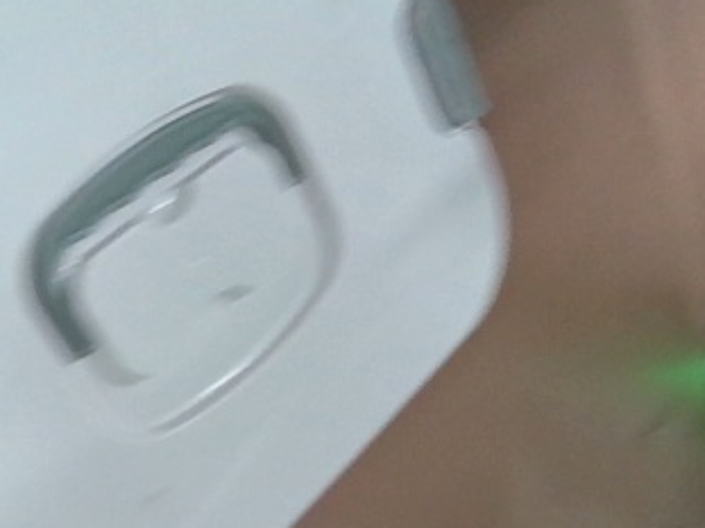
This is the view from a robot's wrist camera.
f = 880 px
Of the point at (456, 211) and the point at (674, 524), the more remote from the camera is the point at (674, 524).
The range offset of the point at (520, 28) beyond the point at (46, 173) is 42 centimetres.
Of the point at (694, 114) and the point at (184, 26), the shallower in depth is the point at (184, 26).
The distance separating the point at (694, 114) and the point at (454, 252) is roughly 56 centimetres.
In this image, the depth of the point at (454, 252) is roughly 42 centimetres.
